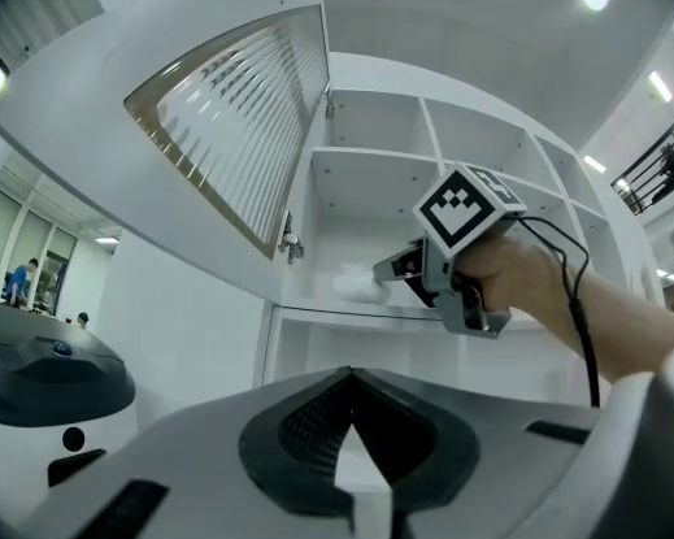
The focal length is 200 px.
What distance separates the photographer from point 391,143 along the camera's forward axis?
2.098 ft

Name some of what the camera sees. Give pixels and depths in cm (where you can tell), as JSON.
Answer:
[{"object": "open door", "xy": [227, 103], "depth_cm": 12.4}, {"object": "shelf", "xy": [325, 313], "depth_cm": 27.1}, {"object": "white pack", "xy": [353, 283]}]

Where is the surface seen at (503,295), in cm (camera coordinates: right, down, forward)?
(15.2, 2.4, 14.5)

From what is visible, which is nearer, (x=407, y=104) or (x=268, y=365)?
(x=268, y=365)

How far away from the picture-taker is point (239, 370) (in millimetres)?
515

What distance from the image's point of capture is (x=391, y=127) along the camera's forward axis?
0.58 m

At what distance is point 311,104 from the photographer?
33.2 centimetres

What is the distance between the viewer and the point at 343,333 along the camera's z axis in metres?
0.50

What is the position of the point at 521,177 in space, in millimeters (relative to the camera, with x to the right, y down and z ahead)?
(638, -326, 483)

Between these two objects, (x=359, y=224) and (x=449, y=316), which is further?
(x=359, y=224)

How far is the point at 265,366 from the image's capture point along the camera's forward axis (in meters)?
0.25

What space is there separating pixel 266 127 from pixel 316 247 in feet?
1.18

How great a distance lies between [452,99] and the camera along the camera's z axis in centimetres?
89.0

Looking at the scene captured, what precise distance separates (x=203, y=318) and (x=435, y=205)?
2.301 feet

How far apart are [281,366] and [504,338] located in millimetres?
622

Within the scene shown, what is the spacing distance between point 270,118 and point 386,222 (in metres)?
0.46

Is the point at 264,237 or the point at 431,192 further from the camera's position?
the point at 264,237

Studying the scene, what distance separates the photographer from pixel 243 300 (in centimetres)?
58.1
